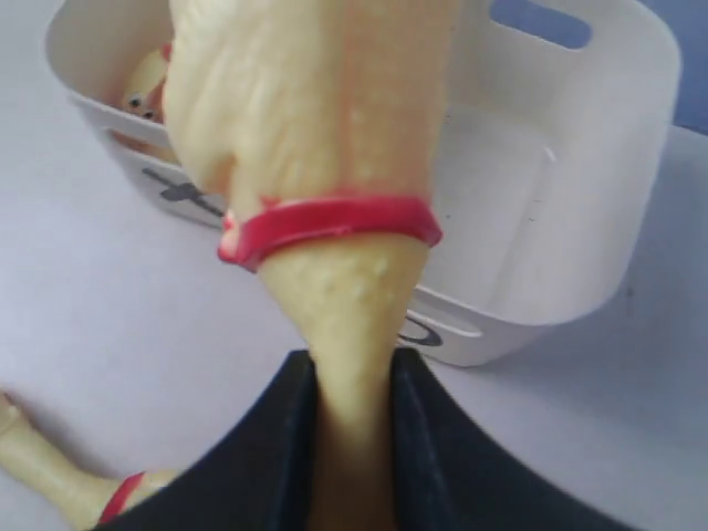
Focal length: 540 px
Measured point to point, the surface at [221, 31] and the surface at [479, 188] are 38.2 centimetres apart.
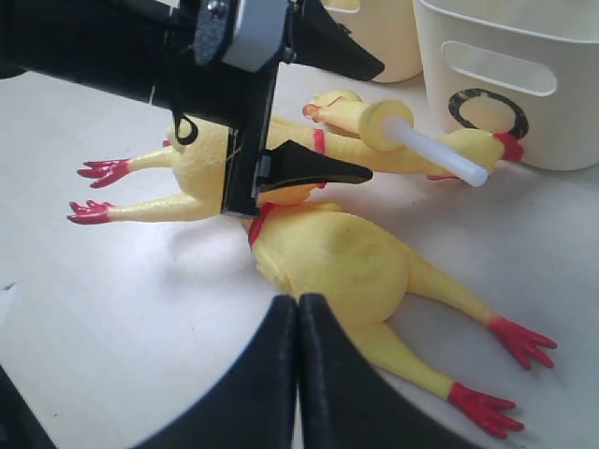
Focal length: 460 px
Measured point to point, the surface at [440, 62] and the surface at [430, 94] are 5.3 centimetres apart.
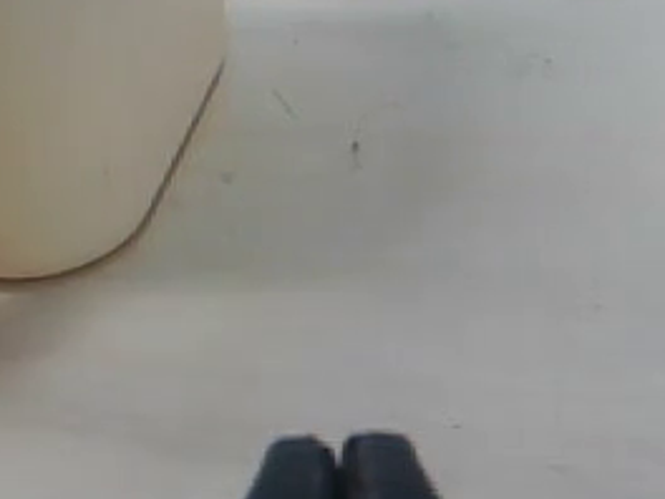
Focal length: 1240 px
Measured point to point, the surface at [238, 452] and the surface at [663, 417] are 13.2 centimetres apart.
